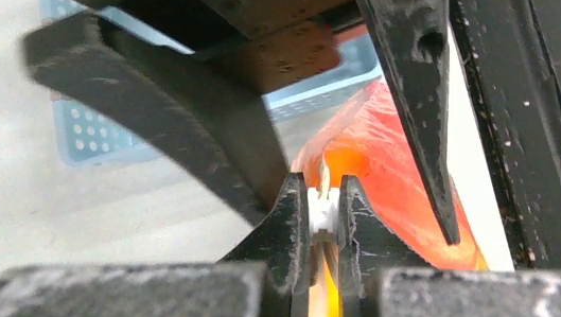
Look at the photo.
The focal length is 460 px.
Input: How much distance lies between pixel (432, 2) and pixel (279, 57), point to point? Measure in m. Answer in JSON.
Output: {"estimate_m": 0.068}
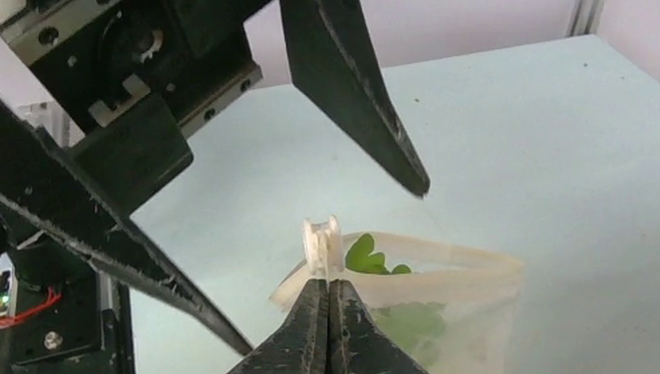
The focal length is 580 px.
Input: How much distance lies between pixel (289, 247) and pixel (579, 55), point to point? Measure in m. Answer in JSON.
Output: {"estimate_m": 0.557}
